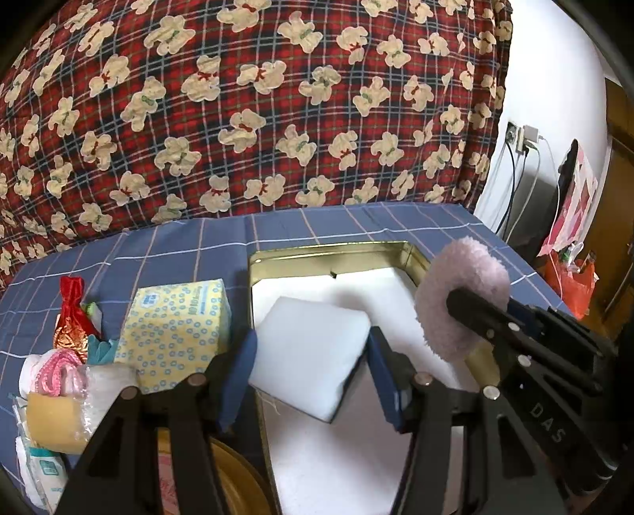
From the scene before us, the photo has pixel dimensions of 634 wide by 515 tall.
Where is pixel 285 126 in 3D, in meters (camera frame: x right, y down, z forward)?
(-0.041, -0.236, 0.346)

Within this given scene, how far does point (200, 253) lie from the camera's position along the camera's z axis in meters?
0.328

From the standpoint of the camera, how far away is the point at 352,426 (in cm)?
15.9

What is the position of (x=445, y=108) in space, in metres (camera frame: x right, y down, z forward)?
(0.300, -0.360, 0.383)

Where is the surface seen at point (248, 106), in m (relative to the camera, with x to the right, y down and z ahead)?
(-0.095, -0.252, 0.300)

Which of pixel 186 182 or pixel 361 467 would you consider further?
pixel 186 182

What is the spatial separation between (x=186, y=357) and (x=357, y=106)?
1.467 feet

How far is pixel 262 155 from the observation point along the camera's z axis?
369 millimetres

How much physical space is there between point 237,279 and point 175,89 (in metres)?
0.298

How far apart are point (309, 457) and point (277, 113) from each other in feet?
1.413

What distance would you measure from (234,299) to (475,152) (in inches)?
24.65

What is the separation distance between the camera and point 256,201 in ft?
1.409

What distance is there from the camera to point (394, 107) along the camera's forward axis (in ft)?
1.207

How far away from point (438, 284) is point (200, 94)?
379 millimetres

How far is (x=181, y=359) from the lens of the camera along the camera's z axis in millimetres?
141

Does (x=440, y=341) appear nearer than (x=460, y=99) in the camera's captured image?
Yes

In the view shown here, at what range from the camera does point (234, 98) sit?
0.282 meters

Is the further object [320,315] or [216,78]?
[216,78]

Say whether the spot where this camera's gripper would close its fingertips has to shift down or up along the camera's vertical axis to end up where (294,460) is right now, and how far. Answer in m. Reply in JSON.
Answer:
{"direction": "down", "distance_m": 0.100}

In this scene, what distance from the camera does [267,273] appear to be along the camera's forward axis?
0.880 feet

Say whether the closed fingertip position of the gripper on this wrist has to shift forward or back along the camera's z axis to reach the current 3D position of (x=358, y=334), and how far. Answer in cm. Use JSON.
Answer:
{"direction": "back", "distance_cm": 2.5}

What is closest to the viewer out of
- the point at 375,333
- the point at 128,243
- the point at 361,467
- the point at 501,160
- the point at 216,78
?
the point at 375,333

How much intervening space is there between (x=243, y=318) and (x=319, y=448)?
149 mm

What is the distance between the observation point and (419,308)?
0.506 ft

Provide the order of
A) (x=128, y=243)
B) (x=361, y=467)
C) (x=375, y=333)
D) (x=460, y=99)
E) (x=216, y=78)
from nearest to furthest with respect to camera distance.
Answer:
(x=375, y=333)
(x=361, y=467)
(x=216, y=78)
(x=128, y=243)
(x=460, y=99)

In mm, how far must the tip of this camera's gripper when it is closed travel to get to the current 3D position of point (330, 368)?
36

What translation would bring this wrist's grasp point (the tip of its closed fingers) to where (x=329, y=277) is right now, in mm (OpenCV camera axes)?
(23, -27, 158)
